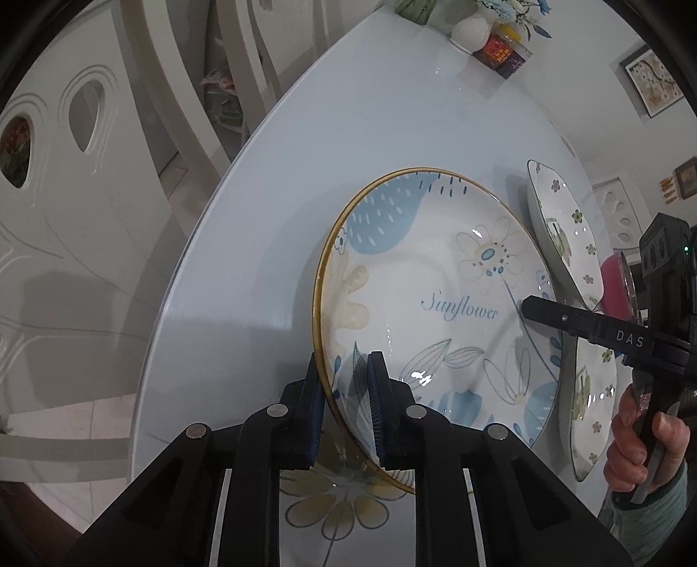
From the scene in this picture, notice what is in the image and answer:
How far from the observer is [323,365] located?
101mm

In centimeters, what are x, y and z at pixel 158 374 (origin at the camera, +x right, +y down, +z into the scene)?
(-9.0, 4.0, 10.1)

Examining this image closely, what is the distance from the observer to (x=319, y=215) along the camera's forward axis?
153 millimetres

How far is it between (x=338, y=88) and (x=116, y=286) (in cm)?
26.3

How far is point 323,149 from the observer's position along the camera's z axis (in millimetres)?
169

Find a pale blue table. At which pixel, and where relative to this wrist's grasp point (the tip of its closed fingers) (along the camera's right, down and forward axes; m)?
(304, 152), offset (-0.028, -0.128, 0.032)

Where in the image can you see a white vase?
(471, 31)

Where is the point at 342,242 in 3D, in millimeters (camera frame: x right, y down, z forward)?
(-2, -23, 124)

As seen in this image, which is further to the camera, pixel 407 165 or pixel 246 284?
pixel 407 165

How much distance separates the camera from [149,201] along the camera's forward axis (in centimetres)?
17.6

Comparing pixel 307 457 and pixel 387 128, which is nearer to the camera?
pixel 307 457

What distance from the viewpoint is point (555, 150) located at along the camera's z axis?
42.3 cm

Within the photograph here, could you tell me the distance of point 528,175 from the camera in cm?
20.7

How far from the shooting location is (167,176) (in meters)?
0.815

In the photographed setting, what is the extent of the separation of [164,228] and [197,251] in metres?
0.133

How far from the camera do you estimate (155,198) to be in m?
0.183

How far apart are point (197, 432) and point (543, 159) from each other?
0.575 metres

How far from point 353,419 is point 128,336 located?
217 millimetres

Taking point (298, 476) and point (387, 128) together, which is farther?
point (387, 128)
